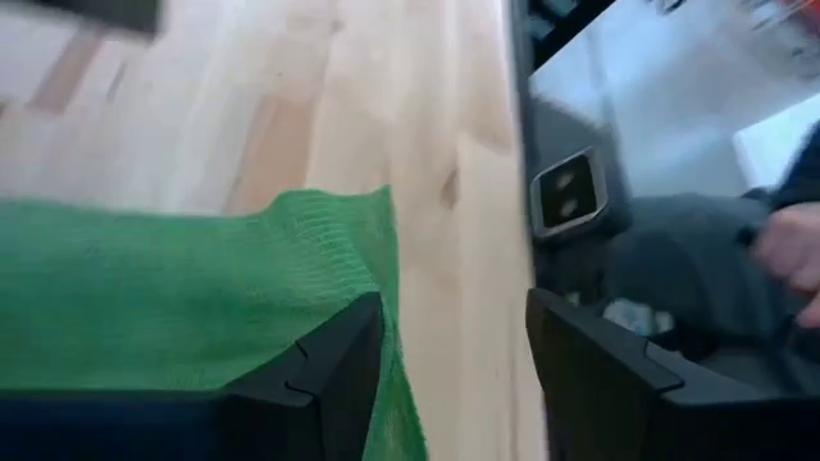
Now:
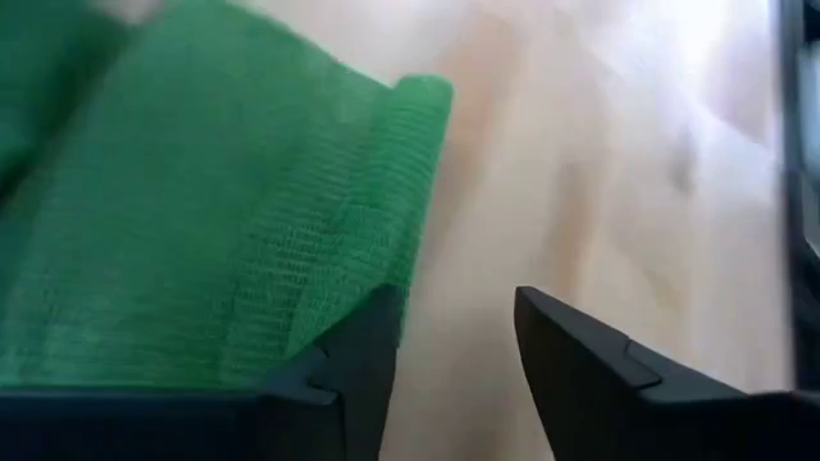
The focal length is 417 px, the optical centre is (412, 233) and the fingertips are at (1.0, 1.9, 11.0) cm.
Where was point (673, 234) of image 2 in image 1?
[447, 242]
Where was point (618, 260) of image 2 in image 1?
[414, 271]
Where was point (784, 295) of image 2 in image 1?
[529, 267]
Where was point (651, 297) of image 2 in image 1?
[437, 294]
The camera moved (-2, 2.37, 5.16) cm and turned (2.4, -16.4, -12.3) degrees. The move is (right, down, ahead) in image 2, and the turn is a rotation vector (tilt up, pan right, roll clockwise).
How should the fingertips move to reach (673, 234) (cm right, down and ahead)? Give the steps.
Match in image 1: (447, 242)
Lens distortion: small
With the camera's turn undone = (447, 242) rotated by (-2.4, 16.4, 12.3) degrees = (568, 282)
Parallax in x = 568 − 673 = -105 px
Pixels from centre = 568 − 412 = 156 px
Depth = (focal length × move right − pixels from centre × move ahead) / parallax = (417 × (-2) − 156 × 5.16) / (-105) = (-834 − 804.96) / (-105) = -1638.96 / (-105) = 15.6 cm
Right of the camera = (x − centre x) × depth / focal length = (673 − 412) × 15.6 / 417 = 9.8 cm
Down from the camera = (y − centre y) × depth / focal length = (234 − 233) × 15.6 / 417 = 0.0 cm
Offset = (right, down, depth) − fingertips = (9.8, 0.0, 15.6) − (1.0, 1.9, 11.0) = (8.8, -1.9, 4.6) cm
Is that point where the fingertips would close? no
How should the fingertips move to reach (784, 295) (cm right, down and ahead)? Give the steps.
Match in image 1: (529, 267)
Lens distortion: small
With the camera's turn undone = (529, 267) rotated by (-2.4, 16.4, 12.3) degrees = (659, 332)
Parallax in x = 659 − 784 = -125 px
Pixels from centre = 659 − 412 = 247 px
Depth = (focal length × move right − pixels from centre × move ahead) / parallax = (417 × (-2) − 247 × 5.16) / (-125) = (-834 − 1274.52) / (-125) = -2108.52 / (-125) = 16.9 cm
Right of the camera ≈ 15.3 cm
Down from the camera ≈ 2.5 cm
Offset = (right, down, depth) − fingertips = (15.3, 2.5, 16.9) − (1.0, 1.9, 11.0) = (14.3, 0.6, 5.9) cm
Is that point where the fingertips would close? no
